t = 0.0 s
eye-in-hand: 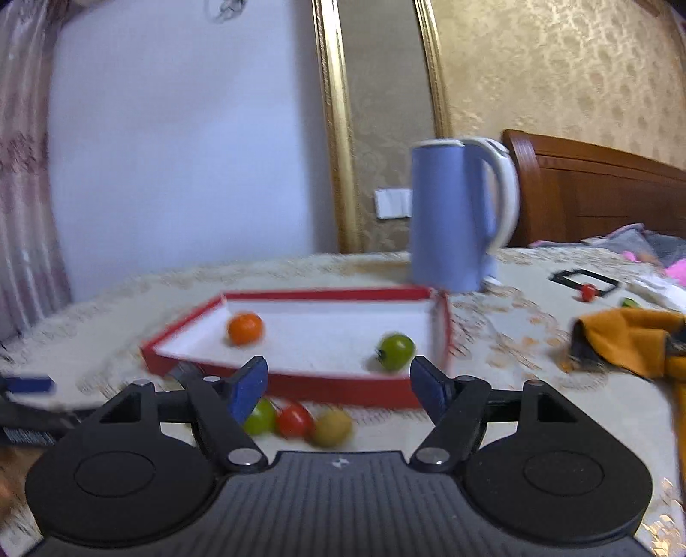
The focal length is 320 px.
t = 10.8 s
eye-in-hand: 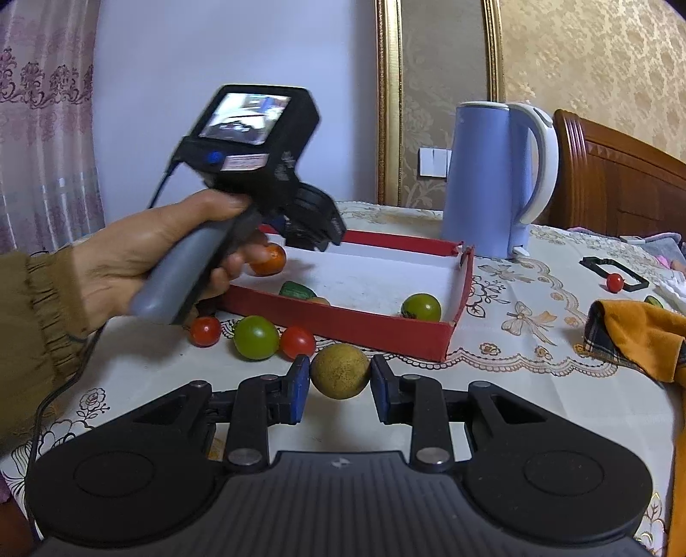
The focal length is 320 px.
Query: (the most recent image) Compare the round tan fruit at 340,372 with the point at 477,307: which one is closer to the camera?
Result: round tan fruit at 340,372
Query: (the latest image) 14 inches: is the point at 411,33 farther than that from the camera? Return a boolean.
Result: true
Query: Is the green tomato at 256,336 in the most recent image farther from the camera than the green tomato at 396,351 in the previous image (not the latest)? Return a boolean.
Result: false
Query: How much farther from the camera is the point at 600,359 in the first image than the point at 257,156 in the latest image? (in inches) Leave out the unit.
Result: 2
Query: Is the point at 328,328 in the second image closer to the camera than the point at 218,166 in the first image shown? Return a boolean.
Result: true
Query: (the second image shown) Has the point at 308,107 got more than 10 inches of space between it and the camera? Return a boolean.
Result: false
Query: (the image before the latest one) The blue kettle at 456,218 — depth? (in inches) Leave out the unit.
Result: 17
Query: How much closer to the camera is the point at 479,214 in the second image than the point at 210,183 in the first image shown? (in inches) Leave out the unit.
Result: 24
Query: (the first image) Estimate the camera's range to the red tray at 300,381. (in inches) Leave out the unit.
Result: 10
